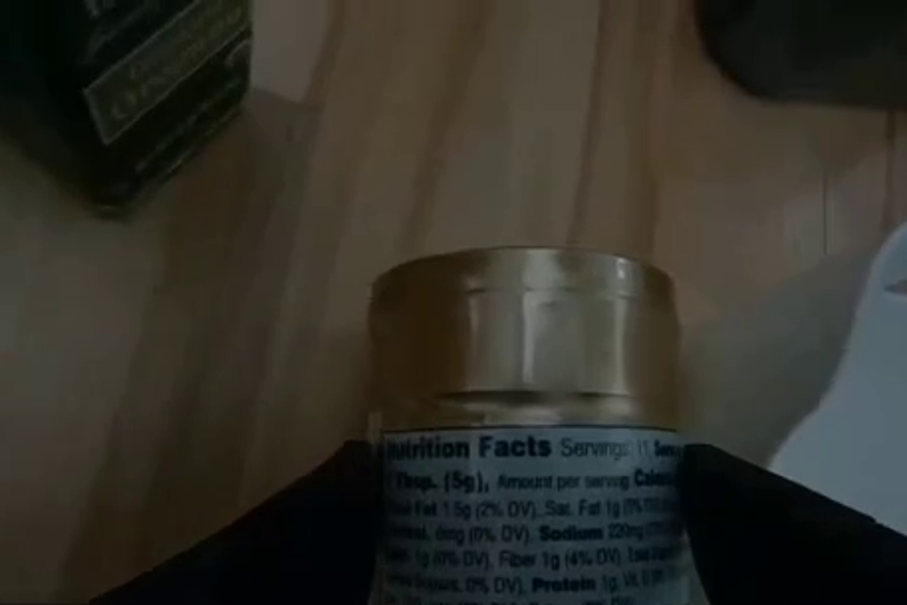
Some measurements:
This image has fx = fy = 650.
Please report the distance between the lens and the gold-lidded jar located at (528, 477). Tell me briefly.
Answer: 90 mm.
